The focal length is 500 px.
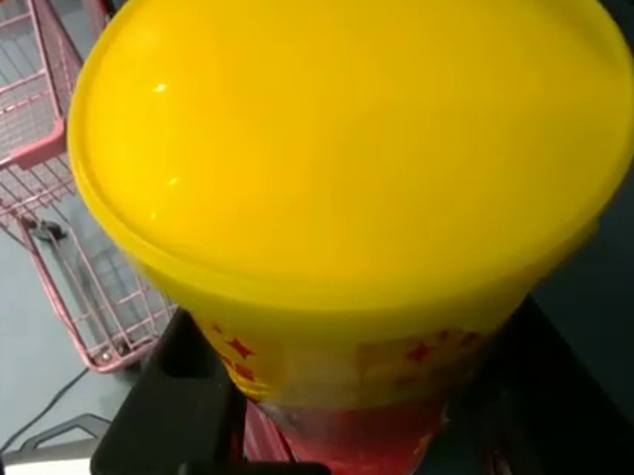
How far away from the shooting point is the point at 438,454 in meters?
0.23

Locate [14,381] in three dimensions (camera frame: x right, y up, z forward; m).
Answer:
(-0.739, -0.352, 1.191)

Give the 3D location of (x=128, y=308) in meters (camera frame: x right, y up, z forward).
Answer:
(-0.477, -0.180, 1.248)

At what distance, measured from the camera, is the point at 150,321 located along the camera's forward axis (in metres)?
1.22

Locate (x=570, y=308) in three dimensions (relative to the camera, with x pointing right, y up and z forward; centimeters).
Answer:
(13.7, -3.9, 27.4)

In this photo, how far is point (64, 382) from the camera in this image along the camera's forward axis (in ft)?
3.84

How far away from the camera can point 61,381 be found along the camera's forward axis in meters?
1.17

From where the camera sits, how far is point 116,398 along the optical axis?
44.52 inches

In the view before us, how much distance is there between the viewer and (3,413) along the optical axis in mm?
1153

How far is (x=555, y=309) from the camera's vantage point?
27.5cm

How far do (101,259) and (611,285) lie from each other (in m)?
1.27

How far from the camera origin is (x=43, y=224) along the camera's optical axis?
1386 millimetres

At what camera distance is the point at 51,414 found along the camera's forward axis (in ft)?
3.74

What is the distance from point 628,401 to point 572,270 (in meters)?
0.07
